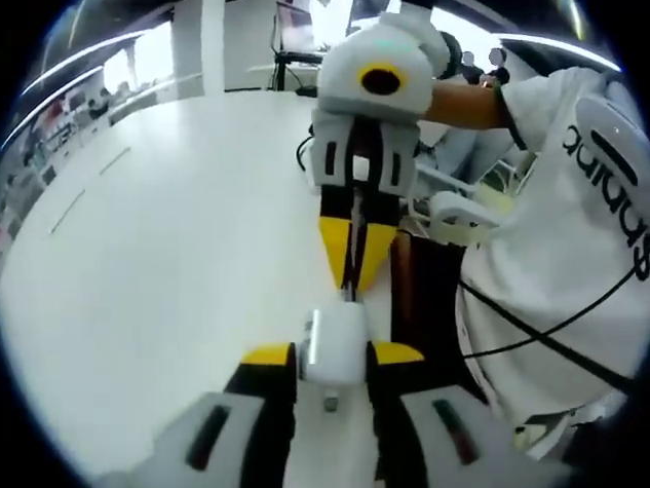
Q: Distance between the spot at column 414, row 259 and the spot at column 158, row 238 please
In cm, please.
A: 39.2 centimetres
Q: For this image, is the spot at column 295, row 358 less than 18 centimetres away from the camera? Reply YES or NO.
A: YES
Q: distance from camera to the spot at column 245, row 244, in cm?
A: 18.3 centimetres
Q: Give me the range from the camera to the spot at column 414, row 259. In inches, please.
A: 14.7 inches
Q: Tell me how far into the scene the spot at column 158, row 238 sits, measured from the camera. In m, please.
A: 0.175 metres
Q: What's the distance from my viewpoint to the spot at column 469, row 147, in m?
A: 0.651 metres
